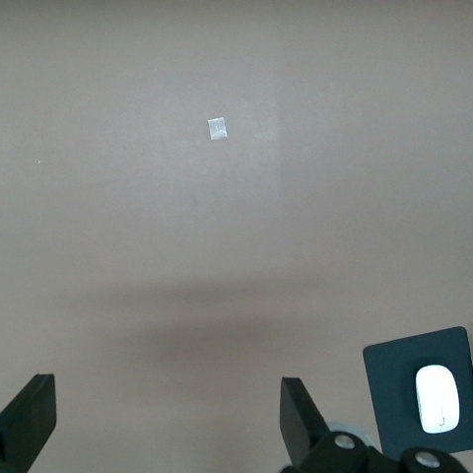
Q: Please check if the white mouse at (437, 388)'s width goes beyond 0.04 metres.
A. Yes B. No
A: A. Yes
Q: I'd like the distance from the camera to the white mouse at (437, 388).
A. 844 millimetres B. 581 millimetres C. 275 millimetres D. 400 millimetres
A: B. 581 millimetres
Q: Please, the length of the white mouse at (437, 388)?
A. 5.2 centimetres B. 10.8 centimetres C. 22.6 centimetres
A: B. 10.8 centimetres
